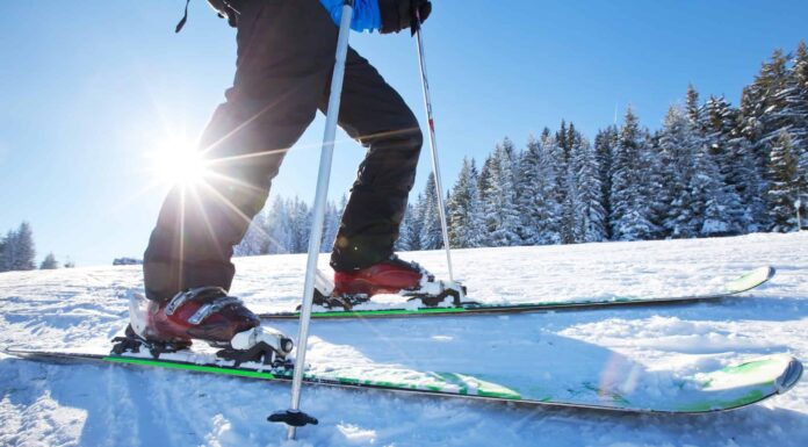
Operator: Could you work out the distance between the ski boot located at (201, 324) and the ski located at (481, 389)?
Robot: 572 millimeters
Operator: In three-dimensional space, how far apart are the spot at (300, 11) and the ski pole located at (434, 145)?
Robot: 726 millimeters
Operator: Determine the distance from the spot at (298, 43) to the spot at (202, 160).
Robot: 334 millimeters
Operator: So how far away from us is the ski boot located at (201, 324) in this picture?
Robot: 1004 millimeters
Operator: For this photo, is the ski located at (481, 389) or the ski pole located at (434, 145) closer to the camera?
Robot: the ski
